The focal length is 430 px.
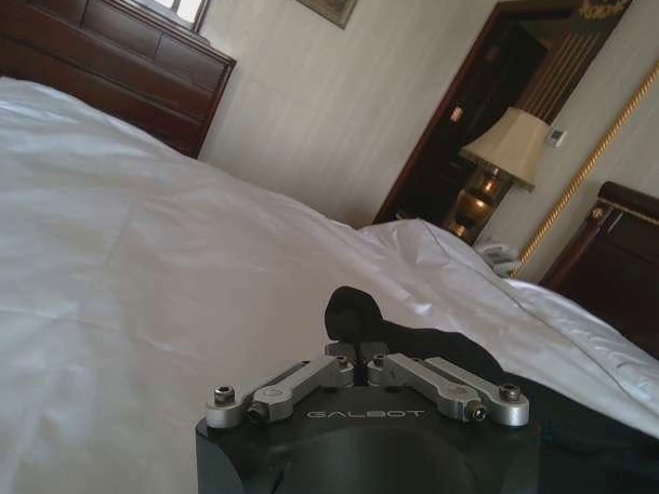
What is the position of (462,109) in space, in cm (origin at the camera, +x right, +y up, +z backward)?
(101.5, 104.6, -325.8)

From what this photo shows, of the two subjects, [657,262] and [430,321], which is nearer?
[430,321]

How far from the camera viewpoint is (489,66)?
3160 millimetres

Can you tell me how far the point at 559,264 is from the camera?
194.9 cm

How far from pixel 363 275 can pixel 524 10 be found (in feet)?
8.97

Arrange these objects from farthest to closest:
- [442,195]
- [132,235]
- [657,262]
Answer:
[442,195] > [657,262] > [132,235]

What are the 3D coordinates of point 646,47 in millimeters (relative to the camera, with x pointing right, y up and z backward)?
(1489, 940, -2003)

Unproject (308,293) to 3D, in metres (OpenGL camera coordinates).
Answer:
(-0.035, -0.082, -0.743)

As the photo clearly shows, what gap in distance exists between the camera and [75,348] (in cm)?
38.7

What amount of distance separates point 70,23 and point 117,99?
0.40m

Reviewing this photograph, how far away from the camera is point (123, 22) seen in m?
2.19

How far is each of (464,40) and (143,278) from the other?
3.33 m

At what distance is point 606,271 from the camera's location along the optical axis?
1778 mm

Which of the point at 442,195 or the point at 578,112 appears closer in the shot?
the point at 578,112

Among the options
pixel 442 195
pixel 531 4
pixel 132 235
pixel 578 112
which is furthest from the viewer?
pixel 442 195

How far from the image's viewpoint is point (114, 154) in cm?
88.1

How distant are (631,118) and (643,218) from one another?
54.1 cm

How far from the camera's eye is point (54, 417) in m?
0.32

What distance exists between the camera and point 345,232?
4.359 ft

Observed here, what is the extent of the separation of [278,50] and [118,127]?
2.11 meters

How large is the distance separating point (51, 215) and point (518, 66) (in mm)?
3351

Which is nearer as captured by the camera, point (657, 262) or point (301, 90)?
point (657, 262)

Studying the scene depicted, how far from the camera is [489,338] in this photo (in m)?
0.93
